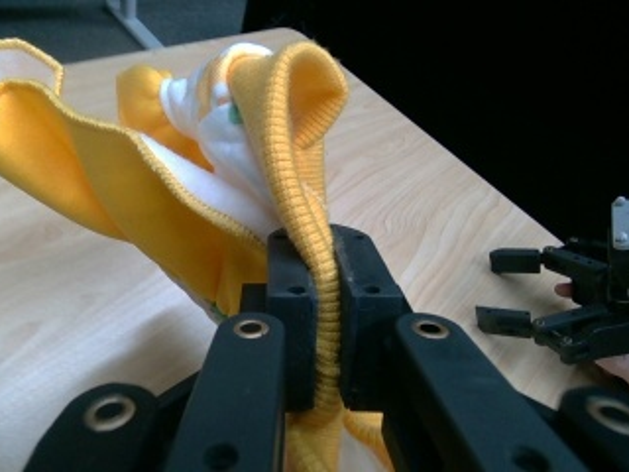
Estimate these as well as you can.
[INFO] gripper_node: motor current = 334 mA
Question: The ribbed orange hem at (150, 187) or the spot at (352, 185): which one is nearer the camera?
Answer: That would be the ribbed orange hem at (150, 187).

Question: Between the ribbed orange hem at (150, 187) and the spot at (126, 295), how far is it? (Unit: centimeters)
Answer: approx 18.1 centimetres

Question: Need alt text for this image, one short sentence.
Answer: Black robotic gripper holding a yellow and white fabric item above a pale wooden table.

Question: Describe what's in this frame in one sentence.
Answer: A black gripper pinches the ribbed edge of a yellow and white cloth over a light wood-grain table, with another black gripper off to the right.

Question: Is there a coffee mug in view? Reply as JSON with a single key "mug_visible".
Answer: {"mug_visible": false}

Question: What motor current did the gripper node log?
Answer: 334 mA

